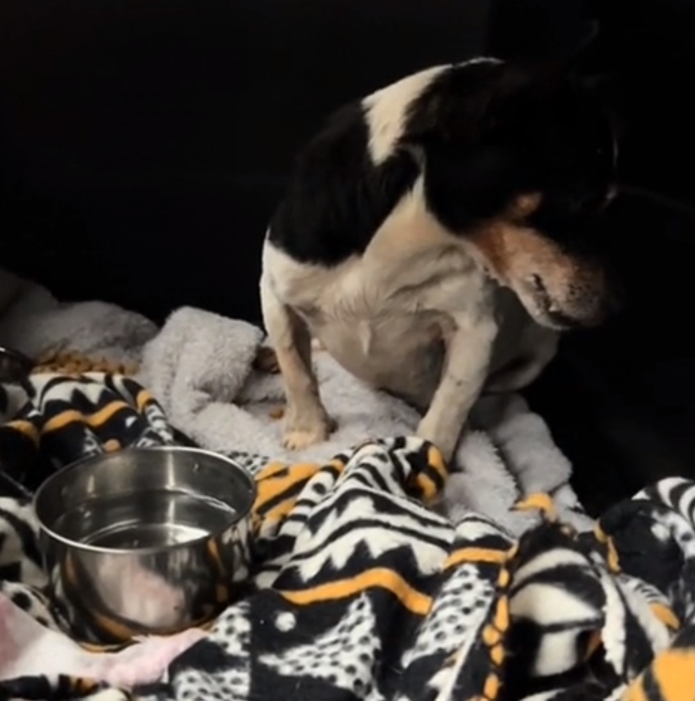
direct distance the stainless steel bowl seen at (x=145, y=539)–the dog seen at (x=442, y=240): 0.3 metres.
